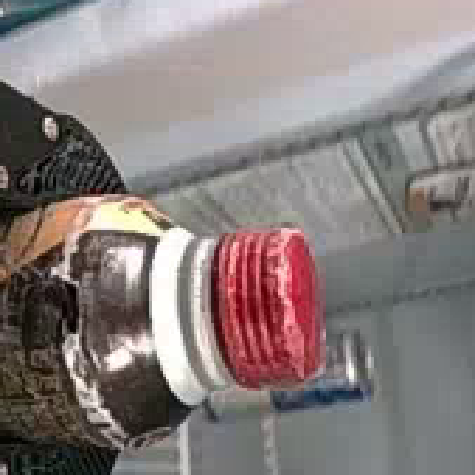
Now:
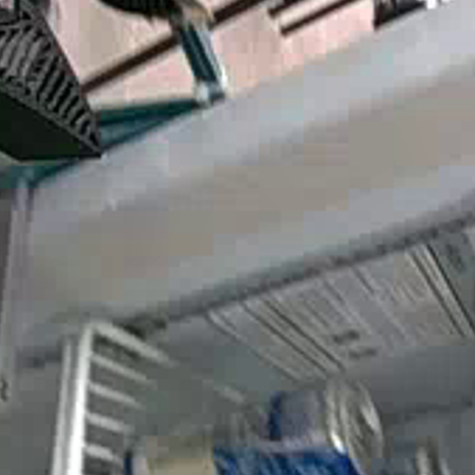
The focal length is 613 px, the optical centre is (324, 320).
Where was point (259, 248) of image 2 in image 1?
[192, 136]
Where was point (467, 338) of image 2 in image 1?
[396, 236]
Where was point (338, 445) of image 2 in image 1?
hidden
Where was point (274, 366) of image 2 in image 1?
hidden
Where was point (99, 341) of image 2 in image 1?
hidden
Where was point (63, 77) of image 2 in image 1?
moved
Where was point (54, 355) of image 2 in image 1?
out of view
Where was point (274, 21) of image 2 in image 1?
out of view
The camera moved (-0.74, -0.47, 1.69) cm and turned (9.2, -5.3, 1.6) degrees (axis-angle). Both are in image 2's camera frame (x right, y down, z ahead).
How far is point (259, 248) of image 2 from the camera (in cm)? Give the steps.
Match in image 1: (192, 136)
Lens distortion: small
Corrected for the turn = (192, 136) rotated by (-9.2, 5.3, -1.6) degrees = (250, 244)
Parallax in x = 250 - 259 = -9 px, too small to triangulate
Depth by eye ≈ 31.5 cm
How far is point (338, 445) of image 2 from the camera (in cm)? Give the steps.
Match in image 1: hidden, so can't triangulate
Depth by eye ≈ 27.1 cm
